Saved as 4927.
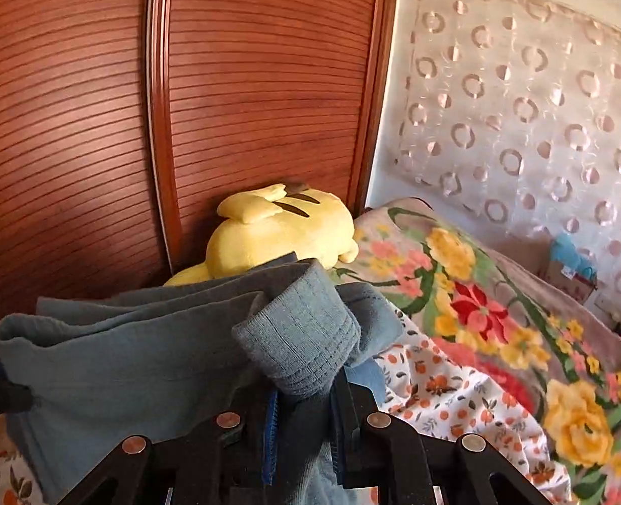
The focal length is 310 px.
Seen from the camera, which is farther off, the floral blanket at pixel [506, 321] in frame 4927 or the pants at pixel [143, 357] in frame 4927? the floral blanket
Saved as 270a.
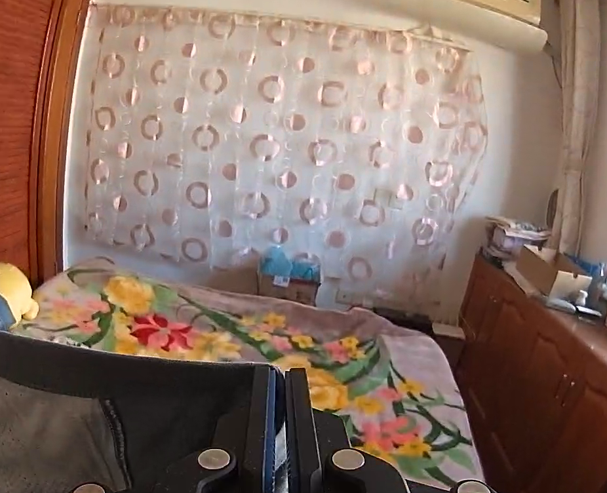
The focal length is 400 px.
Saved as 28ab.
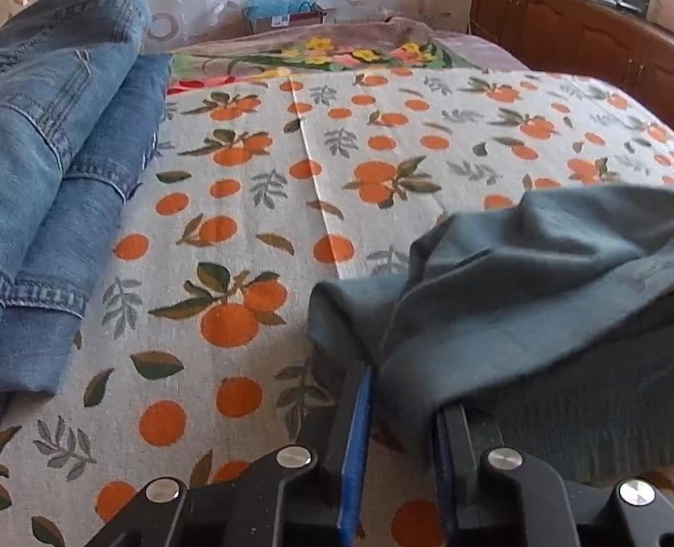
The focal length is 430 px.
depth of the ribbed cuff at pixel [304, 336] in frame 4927 approximately 9.3 cm
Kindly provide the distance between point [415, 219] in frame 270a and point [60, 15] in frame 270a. approximately 171.1 cm
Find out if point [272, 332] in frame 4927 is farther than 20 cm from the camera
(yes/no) no
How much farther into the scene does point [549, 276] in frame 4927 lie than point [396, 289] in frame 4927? approximately 43.9 cm
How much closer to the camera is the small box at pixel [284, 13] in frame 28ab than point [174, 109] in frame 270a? 38.7 cm
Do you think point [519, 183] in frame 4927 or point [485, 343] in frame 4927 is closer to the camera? point [485, 343] in frame 4927
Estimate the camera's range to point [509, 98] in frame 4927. approximately 116.5 cm
